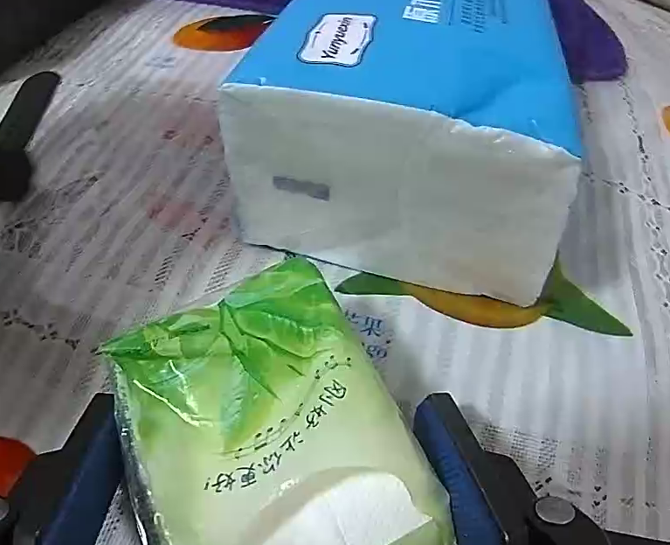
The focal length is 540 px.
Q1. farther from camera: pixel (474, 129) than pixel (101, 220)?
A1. no

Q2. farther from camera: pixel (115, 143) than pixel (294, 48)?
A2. yes

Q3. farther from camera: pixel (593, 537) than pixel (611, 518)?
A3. no

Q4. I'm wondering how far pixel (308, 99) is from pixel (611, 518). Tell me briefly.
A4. Straight line: 4.8 in.

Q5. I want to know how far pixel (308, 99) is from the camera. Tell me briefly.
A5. The depth is 4.5 in.

